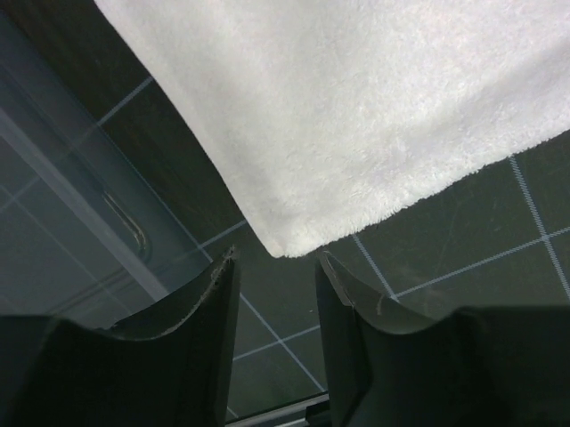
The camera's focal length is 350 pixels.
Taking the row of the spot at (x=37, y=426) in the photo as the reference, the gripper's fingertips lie above it.
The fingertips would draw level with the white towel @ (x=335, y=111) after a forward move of 2.8 inches.
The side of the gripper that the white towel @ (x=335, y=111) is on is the right.
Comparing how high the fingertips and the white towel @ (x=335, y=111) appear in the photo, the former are lower.
